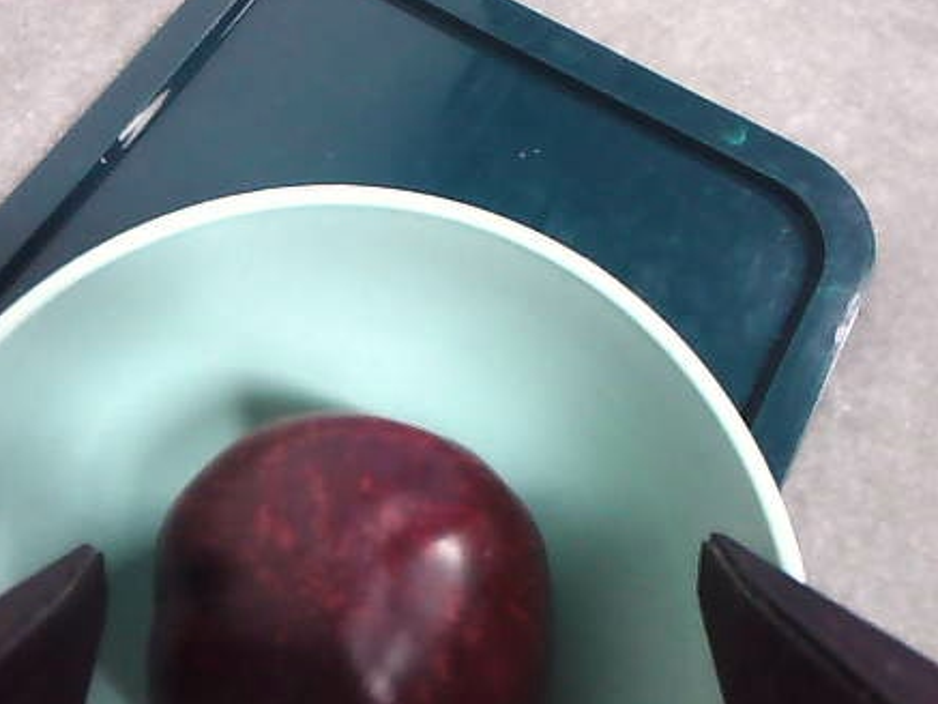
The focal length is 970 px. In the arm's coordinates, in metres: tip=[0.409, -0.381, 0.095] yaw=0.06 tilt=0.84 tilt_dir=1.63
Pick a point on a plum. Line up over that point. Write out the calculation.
Plum: pixel (350, 629)
Where the gripper would land: (414, 575)
Gap right in the image ≈ -0.008 m
Gap up in the image ≈ -0.008 m
Image right, in the arm's axes = (cos(yaw), sin(yaw)) = (cos(0.06), sin(0.06)) = (0.998, 0.060)
Image up, in the arm's axes = (-sin(yaw), cos(yaw)) = (-0.060, 0.998)
Move = gap right × image right + gap up × image up = -0.008 × (0.998, 0.060) + (-0.008) × (-0.060, 0.998) = (-0.008, -0.008) m
Goal = tip + move = (0.409, -0.381) + (-0.008, -0.008) = (0.401, -0.389) m
Length of the move = √((-0.008)² + (-0.008)²) = 0.011 m
Lined up already (within 0.02 m)? 0.011 < 0.02, so yes
